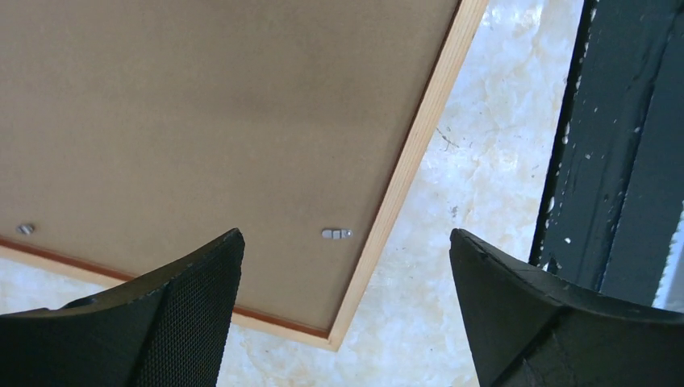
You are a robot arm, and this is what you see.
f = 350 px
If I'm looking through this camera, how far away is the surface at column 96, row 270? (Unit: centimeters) About 32.8 centimeters
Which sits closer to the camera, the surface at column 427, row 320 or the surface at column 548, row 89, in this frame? The surface at column 548, row 89
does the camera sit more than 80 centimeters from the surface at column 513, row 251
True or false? False
